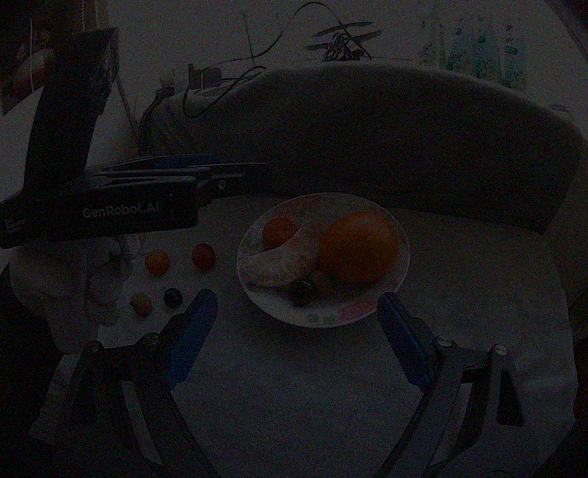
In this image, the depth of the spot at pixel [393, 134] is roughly 9 inches.
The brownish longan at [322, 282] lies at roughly 8 inches from the camera.
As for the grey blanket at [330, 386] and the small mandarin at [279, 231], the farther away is the small mandarin.
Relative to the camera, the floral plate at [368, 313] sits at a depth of 6 inches.
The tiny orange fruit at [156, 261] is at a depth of 10 inches.
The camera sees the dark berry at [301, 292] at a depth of 7 inches.
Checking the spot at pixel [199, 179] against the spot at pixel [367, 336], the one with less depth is the spot at pixel [199, 179].
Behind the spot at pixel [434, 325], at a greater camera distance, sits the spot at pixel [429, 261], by 2 inches.
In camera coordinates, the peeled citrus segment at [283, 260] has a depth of 8 inches.
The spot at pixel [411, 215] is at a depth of 11 inches.
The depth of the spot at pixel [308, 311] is 7 inches.
